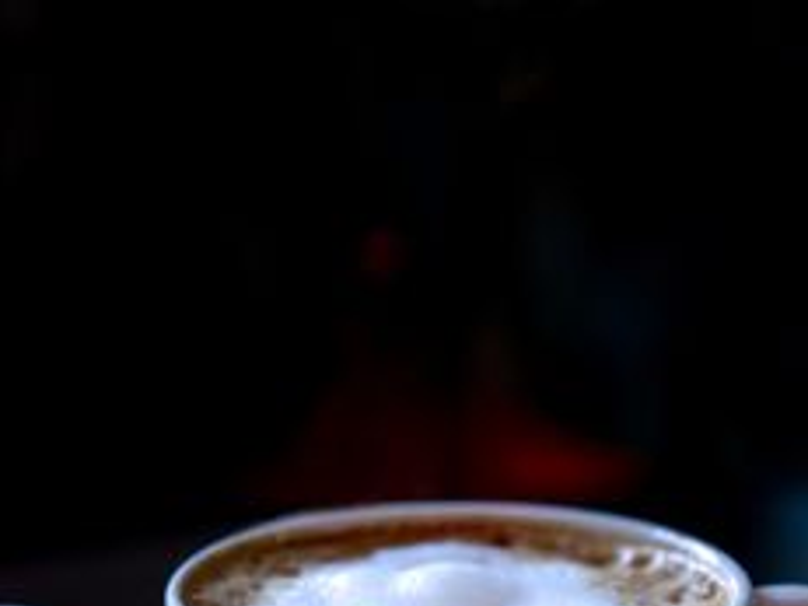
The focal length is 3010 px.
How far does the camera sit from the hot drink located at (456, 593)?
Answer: 19.3 inches
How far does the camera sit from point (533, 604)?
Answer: 19.4 inches
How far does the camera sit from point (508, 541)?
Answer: 21.0 inches
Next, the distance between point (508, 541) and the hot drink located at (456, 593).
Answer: 1.8 inches
